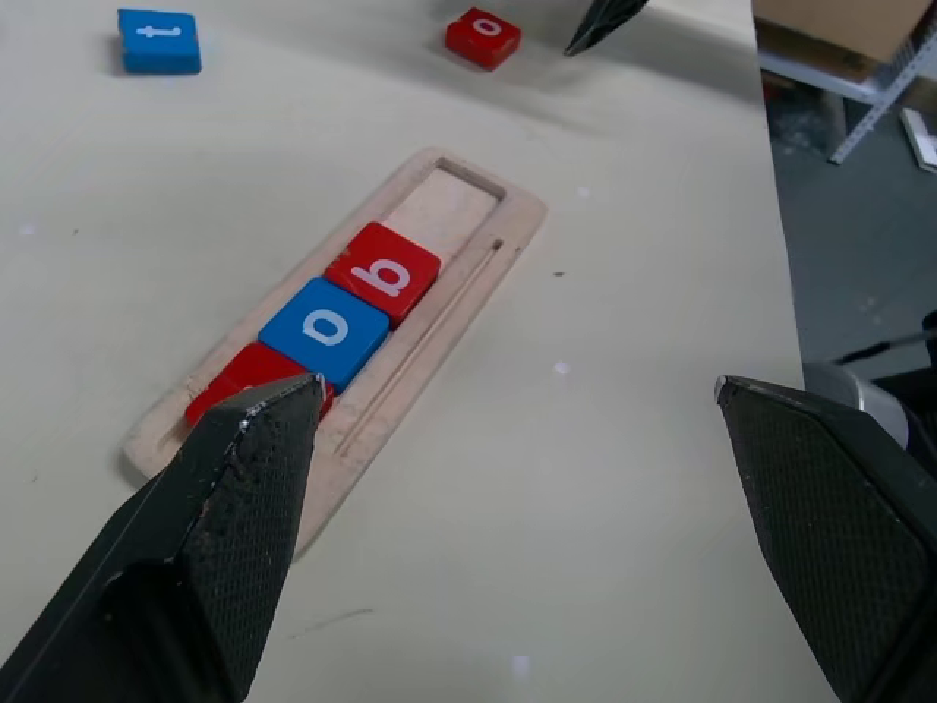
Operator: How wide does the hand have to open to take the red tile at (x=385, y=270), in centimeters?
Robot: 3.1 cm
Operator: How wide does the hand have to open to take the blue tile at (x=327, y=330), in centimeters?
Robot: 3.1 cm
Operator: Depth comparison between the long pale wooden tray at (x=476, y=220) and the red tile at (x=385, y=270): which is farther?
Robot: the long pale wooden tray
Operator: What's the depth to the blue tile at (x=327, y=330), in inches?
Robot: 7.1 in
